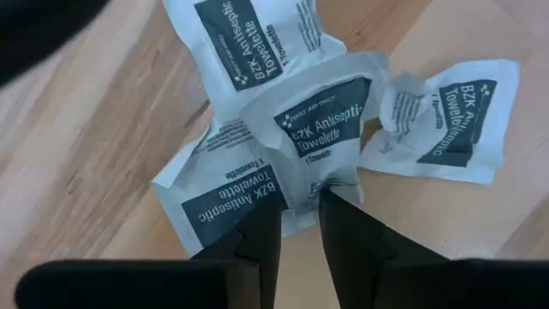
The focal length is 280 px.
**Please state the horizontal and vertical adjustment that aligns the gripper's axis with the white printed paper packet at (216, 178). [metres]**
left: 0.032 meters; up: 0.012 meters

